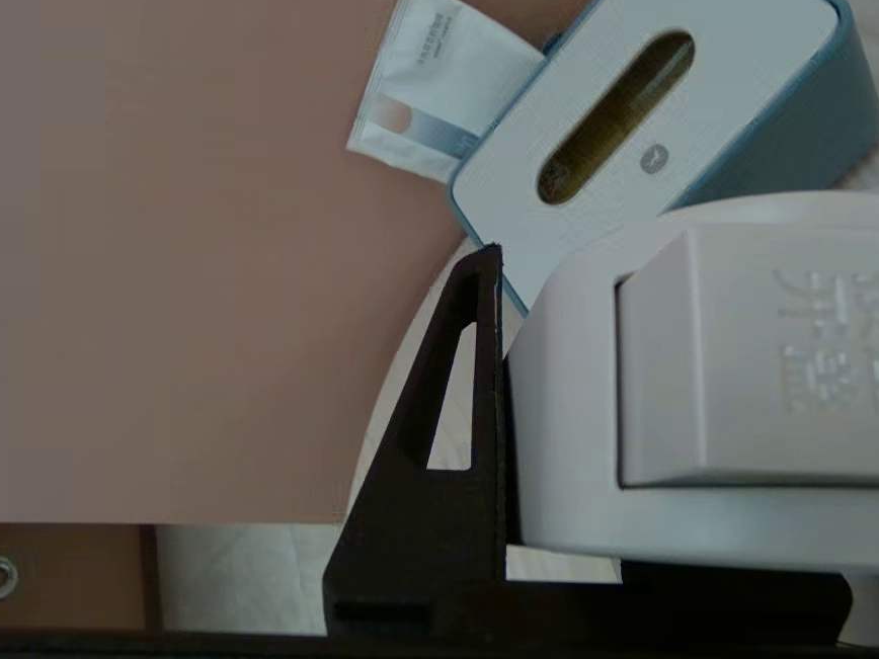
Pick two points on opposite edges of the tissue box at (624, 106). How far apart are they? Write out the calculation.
True size ≈ 19.6 cm
Endpoints: (450, 179), (851, 13)
Apparent size = √((851 − 450)² + (179 − 13)²) = 434 px
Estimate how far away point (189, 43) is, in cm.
30.8
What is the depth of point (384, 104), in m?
0.370
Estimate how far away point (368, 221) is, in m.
0.437
